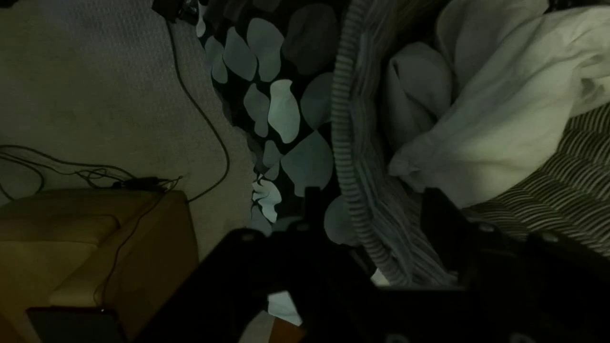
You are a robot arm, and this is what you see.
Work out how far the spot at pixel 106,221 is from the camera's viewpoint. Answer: Roughly 42.4 in from the viewpoint.
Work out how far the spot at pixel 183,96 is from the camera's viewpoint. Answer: Roughly 48.1 in from the viewpoint.
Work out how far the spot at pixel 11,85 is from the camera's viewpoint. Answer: Roughly 49.5 in from the viewpoint.
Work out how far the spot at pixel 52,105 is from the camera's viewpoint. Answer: Roughly 50.1 in from the viewpoint.
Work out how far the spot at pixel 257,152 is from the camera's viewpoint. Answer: Roughly 23.8 in from the viewpoint.
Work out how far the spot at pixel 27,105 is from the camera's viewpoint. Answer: Roughly 50.5 in from the viewpoint.
